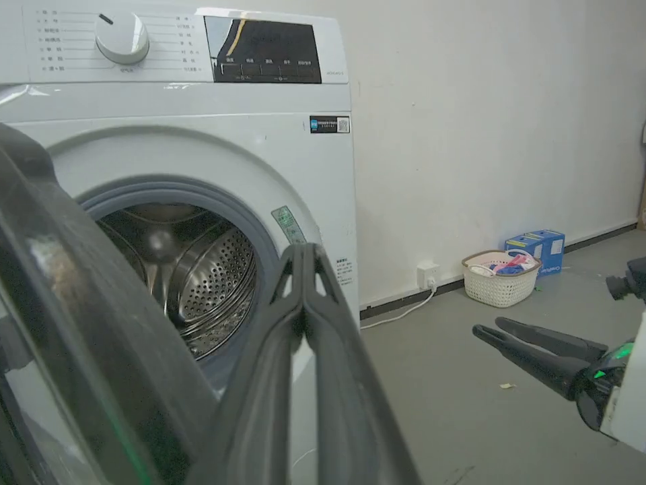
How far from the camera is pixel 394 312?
133.8 centimetres

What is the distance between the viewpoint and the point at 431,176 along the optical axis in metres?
1.302

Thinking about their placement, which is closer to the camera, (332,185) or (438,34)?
(332,185)

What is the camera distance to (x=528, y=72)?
1415 mm

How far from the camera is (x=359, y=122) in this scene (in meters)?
1.103

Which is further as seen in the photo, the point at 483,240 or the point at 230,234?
the point at 483,240

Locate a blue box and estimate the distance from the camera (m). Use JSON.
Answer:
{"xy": [540, 242], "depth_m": 1.527}

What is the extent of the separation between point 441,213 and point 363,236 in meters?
0.382

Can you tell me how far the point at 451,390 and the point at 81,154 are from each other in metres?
0.997

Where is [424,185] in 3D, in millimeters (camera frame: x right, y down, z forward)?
(393, -222, 1297)

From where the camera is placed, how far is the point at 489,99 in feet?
4.413

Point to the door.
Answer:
(52, 282)

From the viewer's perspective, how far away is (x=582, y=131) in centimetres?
167.5

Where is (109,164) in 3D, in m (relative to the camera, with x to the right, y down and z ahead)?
(-0.254, -0.092, 0.372)

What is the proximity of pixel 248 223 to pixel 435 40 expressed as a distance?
44.17 inches

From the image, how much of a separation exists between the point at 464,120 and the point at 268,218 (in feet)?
3.757

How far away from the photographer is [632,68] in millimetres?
1772

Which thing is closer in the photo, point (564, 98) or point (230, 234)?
point (230, 234)

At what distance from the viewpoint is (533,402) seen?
2.858ft
